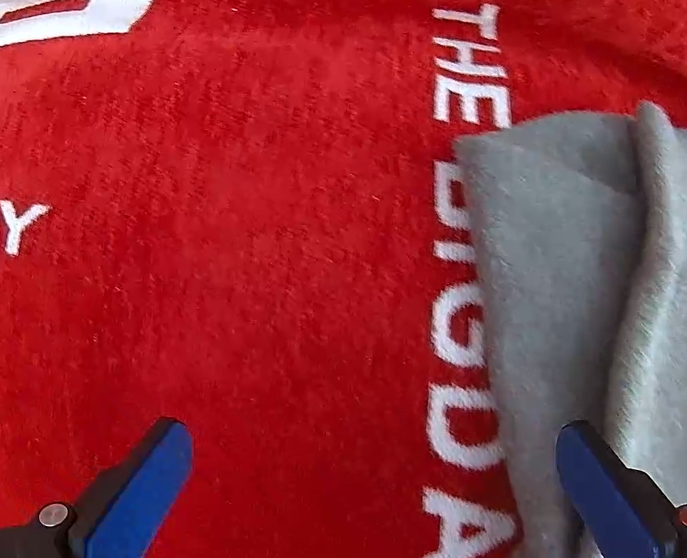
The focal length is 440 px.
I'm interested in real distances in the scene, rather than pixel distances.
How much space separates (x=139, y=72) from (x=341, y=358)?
16.1 centimetres

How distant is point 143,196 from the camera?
165mm

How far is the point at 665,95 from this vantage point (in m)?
0.19

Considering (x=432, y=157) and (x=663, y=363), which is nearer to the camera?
(x=663, y=363)

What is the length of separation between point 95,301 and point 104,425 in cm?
4.8

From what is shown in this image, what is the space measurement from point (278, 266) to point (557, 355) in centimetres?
10.6

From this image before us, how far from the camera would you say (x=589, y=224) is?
0.15 m

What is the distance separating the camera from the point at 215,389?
0.15 m

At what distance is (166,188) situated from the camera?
16.6 cm

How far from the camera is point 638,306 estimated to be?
0.14 metres

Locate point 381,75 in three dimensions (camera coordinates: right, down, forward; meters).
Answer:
(0.016, -0.090, 0.179)

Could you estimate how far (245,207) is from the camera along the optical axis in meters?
0.16

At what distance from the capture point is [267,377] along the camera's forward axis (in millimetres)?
150

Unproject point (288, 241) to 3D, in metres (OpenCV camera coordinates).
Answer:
(-0.020, -0.014, 0.162)

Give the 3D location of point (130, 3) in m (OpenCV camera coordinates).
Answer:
(-0.116, -0.148, 0.181)

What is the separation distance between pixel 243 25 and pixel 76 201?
0.11m

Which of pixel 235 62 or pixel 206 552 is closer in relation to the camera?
pixel 206 552

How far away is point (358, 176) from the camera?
168 millimetres

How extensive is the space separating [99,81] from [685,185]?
282 millimetres

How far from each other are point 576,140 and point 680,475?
0.480 ft
